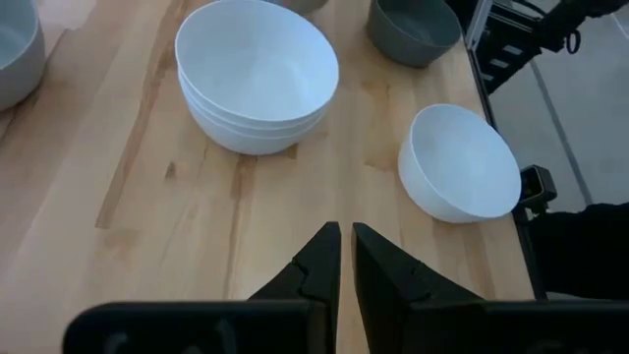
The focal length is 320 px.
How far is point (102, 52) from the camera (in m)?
0.354
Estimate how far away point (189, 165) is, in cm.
32.7
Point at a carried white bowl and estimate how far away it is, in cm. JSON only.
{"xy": [460, 176], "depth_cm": 44.2}
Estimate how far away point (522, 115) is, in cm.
203.9
